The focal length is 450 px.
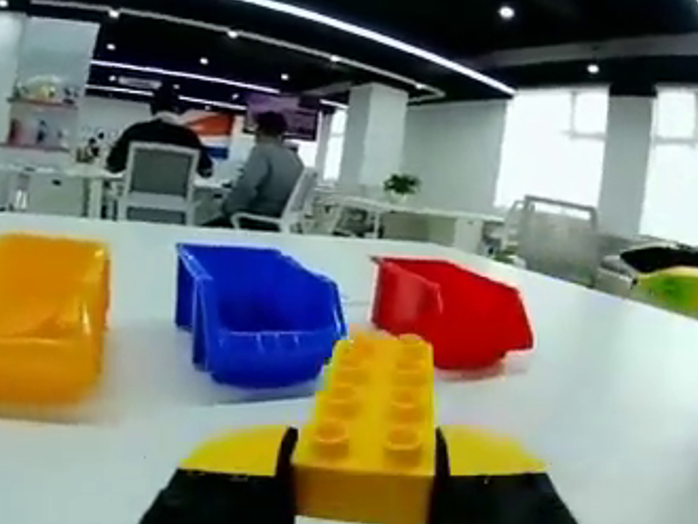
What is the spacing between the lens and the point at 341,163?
224.30 inches

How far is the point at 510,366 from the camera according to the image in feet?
1.44

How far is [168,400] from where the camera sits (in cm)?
28.2

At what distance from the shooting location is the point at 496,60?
4.51 meters

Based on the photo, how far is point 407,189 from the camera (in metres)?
4.70

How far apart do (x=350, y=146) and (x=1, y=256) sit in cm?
553.5

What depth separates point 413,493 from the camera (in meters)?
0.09

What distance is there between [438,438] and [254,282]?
37.7cm

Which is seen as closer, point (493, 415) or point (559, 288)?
point (493, 415)

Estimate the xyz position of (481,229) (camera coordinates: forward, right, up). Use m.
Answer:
(4.465, 1.364, 0.324)

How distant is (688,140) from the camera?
3528mm

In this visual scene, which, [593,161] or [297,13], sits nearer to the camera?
[297,13]

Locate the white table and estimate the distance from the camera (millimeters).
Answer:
(633, 419), 323 millimeters

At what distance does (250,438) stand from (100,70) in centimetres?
598.1

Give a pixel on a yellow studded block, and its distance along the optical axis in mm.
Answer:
(369, 425), 104 mm

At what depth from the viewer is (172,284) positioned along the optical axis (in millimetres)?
554

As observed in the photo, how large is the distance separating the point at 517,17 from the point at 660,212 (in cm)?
249.0

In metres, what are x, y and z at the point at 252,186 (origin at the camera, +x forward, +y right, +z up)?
(2.607, -0.576, 0.444)

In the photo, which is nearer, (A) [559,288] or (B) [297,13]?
(A) [559,288]
